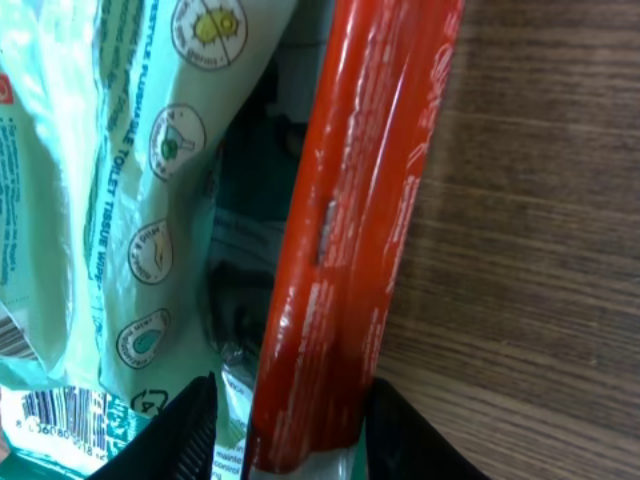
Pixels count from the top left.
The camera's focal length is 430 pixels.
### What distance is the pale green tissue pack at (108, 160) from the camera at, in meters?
It's about 0.07 meters away.

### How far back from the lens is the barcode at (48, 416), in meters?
Roughly 0.14 meters.

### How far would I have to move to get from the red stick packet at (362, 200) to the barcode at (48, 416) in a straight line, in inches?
Roughly 6 inches.

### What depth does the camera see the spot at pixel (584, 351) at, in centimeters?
Close to 9 centimeters.

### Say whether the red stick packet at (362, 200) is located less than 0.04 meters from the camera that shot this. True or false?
False.

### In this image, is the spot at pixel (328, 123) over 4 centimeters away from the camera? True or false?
True.

